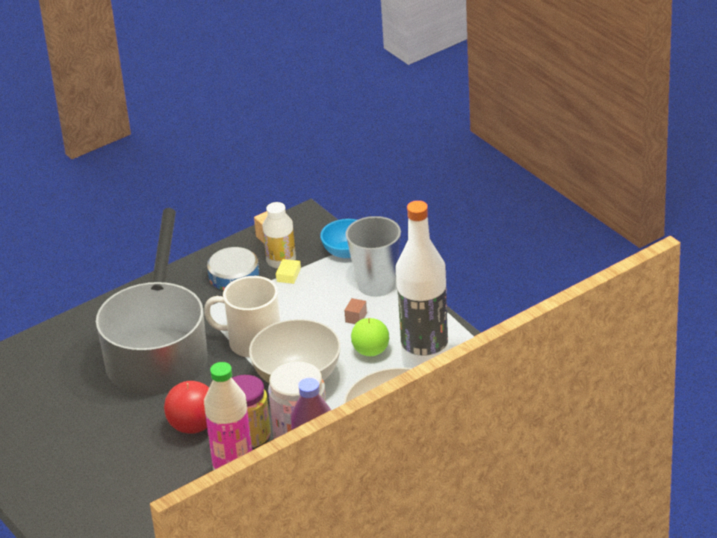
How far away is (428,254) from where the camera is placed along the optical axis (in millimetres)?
3257

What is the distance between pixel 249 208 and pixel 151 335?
1779mm

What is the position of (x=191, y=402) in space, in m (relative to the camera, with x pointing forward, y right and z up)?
(3.255, -0.254, -0.203)

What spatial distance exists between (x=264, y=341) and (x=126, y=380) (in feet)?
0.746

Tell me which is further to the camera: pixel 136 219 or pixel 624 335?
pixel 136 219

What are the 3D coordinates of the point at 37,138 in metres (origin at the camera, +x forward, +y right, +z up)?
(5.557, -0.834, 0.339)

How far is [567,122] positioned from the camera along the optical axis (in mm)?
5066

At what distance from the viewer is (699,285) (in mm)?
4907

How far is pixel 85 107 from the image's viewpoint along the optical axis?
541.1 cm

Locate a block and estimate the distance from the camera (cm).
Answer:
(288, 271), 358.1 cm

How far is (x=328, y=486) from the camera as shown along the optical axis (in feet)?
8.891

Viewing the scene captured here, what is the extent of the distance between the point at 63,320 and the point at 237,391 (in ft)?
1.721

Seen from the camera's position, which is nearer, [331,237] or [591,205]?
[331,237]

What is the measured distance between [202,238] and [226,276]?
1.616 metres

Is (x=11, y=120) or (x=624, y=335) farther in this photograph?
(x=11, y=120)

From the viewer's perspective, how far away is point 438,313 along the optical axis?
10.865 feet

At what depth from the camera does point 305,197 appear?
17.306 ft

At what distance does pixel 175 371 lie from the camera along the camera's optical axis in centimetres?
336.4
